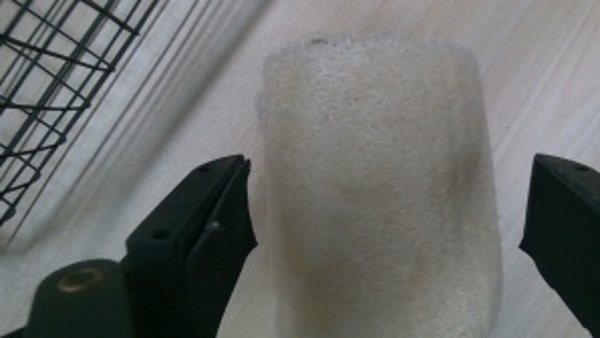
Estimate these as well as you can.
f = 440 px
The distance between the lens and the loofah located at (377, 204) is 10 cm.
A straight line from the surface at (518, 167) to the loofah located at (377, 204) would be 9 cm long.
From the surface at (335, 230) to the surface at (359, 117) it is 3 cm.
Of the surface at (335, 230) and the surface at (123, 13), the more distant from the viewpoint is the surface at (123, 13).
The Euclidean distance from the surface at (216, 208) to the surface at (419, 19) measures 11 cm.
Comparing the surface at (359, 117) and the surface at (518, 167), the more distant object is the surface at (518, 167).
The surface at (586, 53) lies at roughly 16 cm from the camera.
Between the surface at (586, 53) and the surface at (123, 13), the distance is 17 cm.
